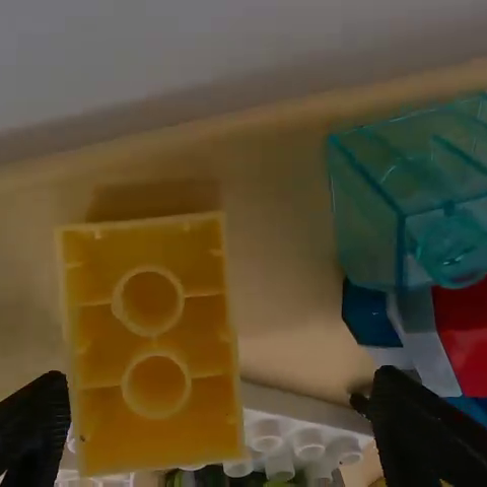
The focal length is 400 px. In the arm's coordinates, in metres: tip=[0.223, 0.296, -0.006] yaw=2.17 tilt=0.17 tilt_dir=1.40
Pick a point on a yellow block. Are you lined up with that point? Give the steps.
Yellow block: pixel (152, 345)
Where the gripper would land: (221, 391)
Gap right in the image ≈ -0.014 m
Gap up in the image ≈ 0.022 m
Image right, in the arm's axes = (cos(yaw), sin(yaw)) = (cos(2.17), sin(2.17)) = (-0.564, 0.826)
Image up, in the arm's axes = (-sin(yaw), cos(yaw)) = (-0.826, -0.564)
Move = gap right · image right + gap up · image up = -0.014 · (-0.564, 0.826) + 0.022 · (-0.826, -0.564) = (-0.010, -0.024) m
Target = tip + move = (0.223, 0.296) + (-0.010, -0.024) = (0.213, 0.272) m
Length of the move = √((-0.010)² + (-0.024)²) = 0.026 m
Lined up (within 0.02 m)? 0.026 ≥ 0.02, so no
